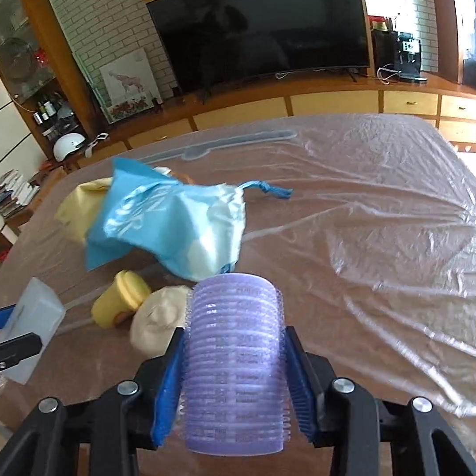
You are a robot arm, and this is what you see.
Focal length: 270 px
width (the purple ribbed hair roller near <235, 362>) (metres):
0.036
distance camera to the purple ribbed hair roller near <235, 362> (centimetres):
8.7
